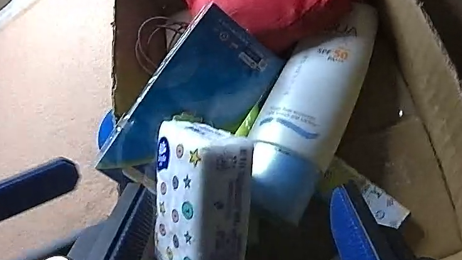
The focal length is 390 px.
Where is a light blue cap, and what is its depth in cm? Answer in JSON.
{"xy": [285, 178], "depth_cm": 17.6}
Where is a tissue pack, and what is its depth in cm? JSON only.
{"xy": [204, 167], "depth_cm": 15.0}
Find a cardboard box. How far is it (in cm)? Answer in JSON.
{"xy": [410, 136], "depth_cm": 20.2}
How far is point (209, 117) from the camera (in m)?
0.210
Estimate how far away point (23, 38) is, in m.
0.426
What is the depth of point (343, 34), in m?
0.215
